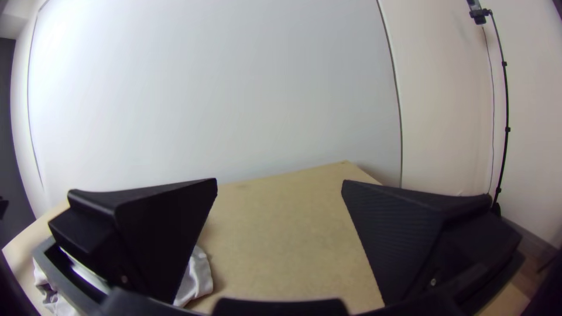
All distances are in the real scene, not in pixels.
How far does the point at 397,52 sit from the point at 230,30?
1.875ft

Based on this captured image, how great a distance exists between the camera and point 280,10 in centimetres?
54.4

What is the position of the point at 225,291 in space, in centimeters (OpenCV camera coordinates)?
(-6.9, 19.8, 18.8)

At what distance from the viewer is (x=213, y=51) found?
538 mm

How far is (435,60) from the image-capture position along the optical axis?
2.027ft

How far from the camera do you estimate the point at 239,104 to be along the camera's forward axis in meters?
0.57

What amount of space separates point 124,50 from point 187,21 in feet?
0.80

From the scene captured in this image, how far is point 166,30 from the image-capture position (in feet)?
1.65

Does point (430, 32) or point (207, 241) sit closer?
point (207, 241)

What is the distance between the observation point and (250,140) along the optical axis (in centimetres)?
58.8

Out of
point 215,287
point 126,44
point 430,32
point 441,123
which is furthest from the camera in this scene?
point 441,123

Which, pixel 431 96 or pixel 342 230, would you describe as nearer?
pixel 342 230

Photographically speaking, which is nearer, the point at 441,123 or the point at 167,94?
the point at 167,94

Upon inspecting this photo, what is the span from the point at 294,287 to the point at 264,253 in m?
0.08

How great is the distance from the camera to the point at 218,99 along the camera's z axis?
0.56 meters

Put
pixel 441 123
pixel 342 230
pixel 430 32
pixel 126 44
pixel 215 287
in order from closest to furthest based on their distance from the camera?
pixel 215 287
pixel 342 230
pixel 126 44
pixel 430 32
pixel 441 123

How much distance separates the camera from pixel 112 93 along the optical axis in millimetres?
500

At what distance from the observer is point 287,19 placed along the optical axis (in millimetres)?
551

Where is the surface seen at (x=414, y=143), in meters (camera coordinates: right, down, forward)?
(0.533, 0.038, 0.667)

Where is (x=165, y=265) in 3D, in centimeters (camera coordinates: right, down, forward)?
(-4.3, 4.9, 5.4)

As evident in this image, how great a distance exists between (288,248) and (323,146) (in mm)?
401

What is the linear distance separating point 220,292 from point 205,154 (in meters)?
0.44

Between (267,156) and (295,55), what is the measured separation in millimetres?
315
